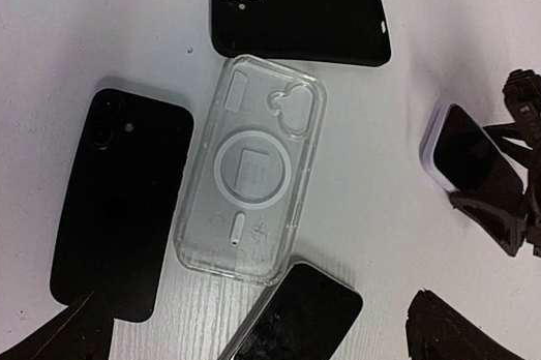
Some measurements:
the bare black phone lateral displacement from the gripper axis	Left by 8.6 cm
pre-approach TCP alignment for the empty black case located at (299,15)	Right by 3.3 cm / up by 6.1 cm
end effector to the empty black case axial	22.4 cm
